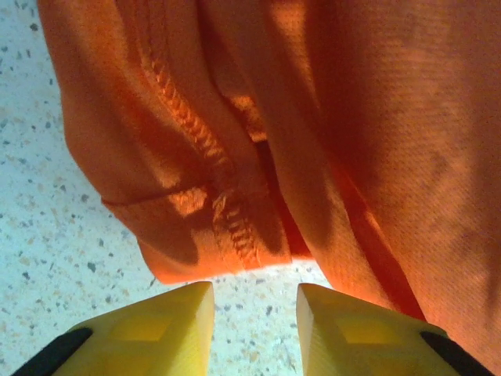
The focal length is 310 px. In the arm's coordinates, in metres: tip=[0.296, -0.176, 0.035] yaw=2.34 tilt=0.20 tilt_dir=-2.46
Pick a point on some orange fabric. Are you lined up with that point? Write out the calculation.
Orange fabric: pixel (253, 135)
Spot straight below the gripper: (253, 260)
Error right in the picture ~ 0.000 m
Error up in the picture ~ 0.049 m
Picture right, in the arm's axes = (cos(yaw), sin(yaw)) = (cos(2.34), sin(2.34)) = (-0.696, 0.718)
Picture up, in the arm's axes = (-sin(yaw), cos(yaw)) = (-0.718, -0.696)
Move = error right * picture right + error up * picture up = 0.000 * (-0.696, 0.718) + 0.049 * (-0.718, -0.696) = (-0.035, -0.034) m
Target = tip + move = (0.296, -0.176) + (-0.035, -0.034) = (0.261, -0.210) m
Distance to move = sqrt((-0.035)**2 + (-0.034)**2) = 0.049 m
Lined up (within 0.02 m)? 0.049 >= 0.02, so no
